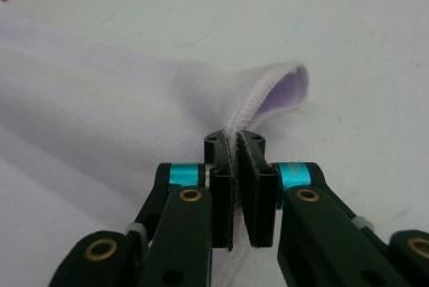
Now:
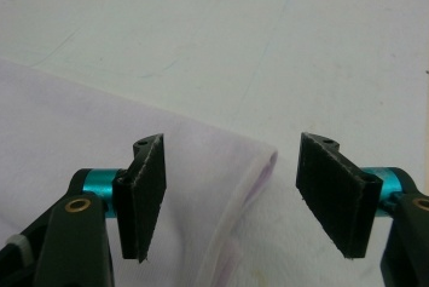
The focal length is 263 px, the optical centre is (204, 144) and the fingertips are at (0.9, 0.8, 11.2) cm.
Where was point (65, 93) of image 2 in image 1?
[108, 58]
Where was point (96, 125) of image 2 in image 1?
[135, 80]
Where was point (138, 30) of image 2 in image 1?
[173, 9]
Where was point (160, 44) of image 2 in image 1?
[194, 19]
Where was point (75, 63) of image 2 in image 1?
[116, 35]
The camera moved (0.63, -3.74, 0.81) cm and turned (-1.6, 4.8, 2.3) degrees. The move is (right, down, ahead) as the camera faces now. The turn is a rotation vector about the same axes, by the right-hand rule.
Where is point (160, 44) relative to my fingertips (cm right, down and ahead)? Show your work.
Same point in image 1: (194, 19)
Lens distortion: small
Corrected for the turn = (194, 19) rotated by (1.6, -4.8, -2.3) degrees = (166, 10)
Disparity in y = 10 - 44 = -34 px
Pixels from centre = 10 - 144 = -134 px
Depth = (focal length * move down - pixels from centre * move ahead) / disparity = (263 * (-3.74) - (-134) * 0.81) / (-34) = (-983.62 - (-108.54)) / (-34) = -875.08 / (-34) = 25.7 cm
Right of the camera ≈ -4.4 cm
Down from the camera ≈ -9.9 cm
Offset = (right, down, depth) - fingertips = (-4.4, -9.9, 25.7) - (0.9, 0.8, 11.2) = (-5.3, -10.7, 14.5) cm
Would closing now pinch that exact spot? no
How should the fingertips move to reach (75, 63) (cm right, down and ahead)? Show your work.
Same point in image 1: (116, 35)
Lens distortion: small
Corrected for the turn = (116, 35) rotated by (1.6, -4.8, -2.3) degrees = (85, 27)
Disparity in y = 27 - 63 = -36 px
Pixels from centre = 27 - 144 = -117 px
Depth = (focal length * move down - pixels from centre * move ahead) / disparity = (263 * (-3.74) - (-117) * 0.81) / (-36) = (-983.62 - (-94.77)) / (-36) = -888.85 / (-36) = 24.7 cm
Right of the camera = (x - centre x) * depth / focal length = (75 - 204) * 24.7 / 263 = -12.1 cm
Down from the camera = (y - centre y) * depth / focal length = (63 - 144) * 24.7 / 263 = -7.6 cm
Offset = (right, down, depth) - fingertips = (-12.1, -7.6, 24.7) - (0.9, 0.8, 11.2) = (-13.0, -8.4, 13.5) cm
Would closing now pinch that exact spot? no
